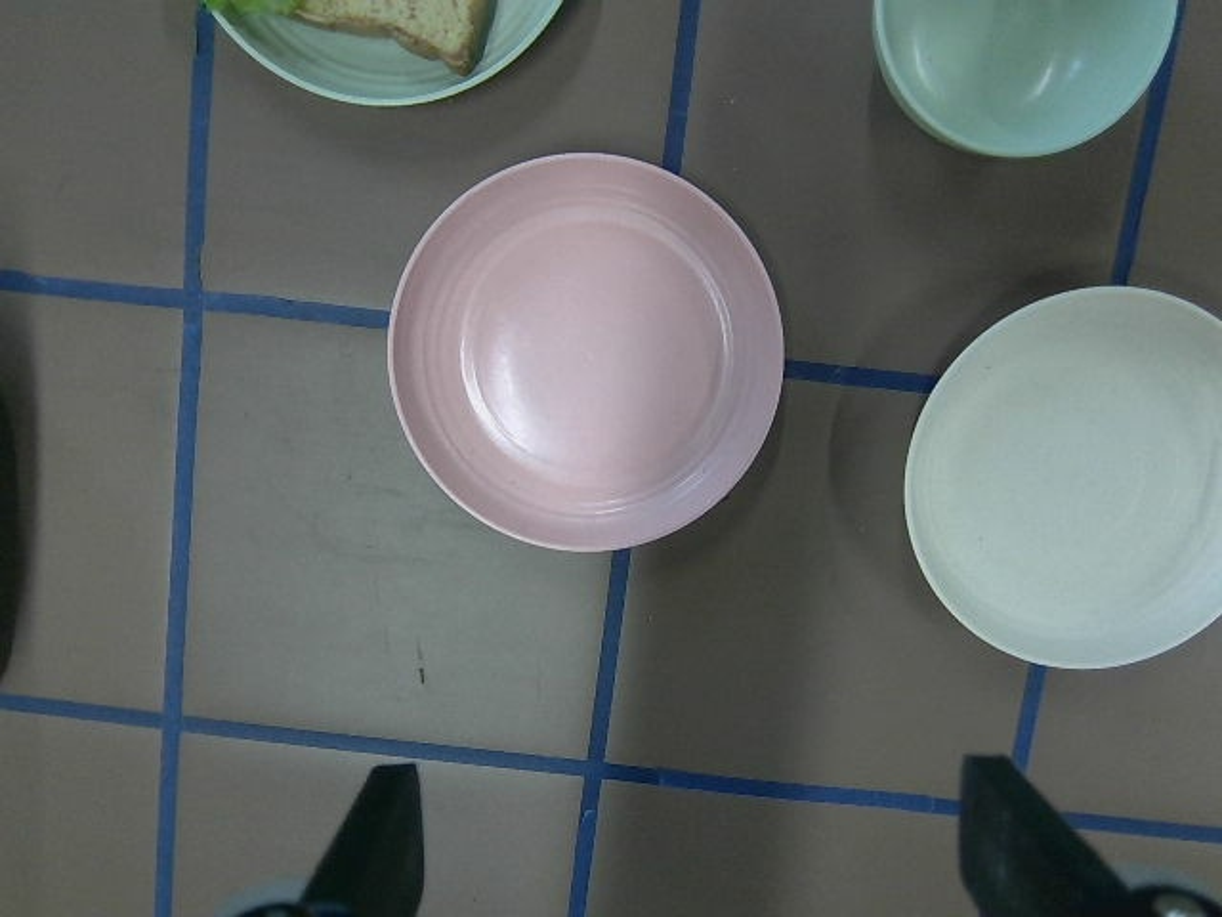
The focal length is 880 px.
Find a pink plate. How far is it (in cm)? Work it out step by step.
Location: (585, 350)
Endpoints: (586, 153), (586, 553)
Apparent span = 553 - 153 = 400 px
True span ~ 20.6 cm
Distance = focal length * true span / apparent span = 880 * 20.6 / 400 = 45.3 cm
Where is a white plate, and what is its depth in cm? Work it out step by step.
Location: (1072, 480)
Endpoints: (1063, 293), (1063, 667)
Apparent span = 667 - 293 = 374 px
True span ~ 19.8 cm
Distance = focal length * true span / apparent span = 880 * 19.8 / 374 = 46.6 cm
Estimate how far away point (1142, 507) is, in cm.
47.9
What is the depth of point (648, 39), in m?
0.450
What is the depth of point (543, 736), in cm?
50.6
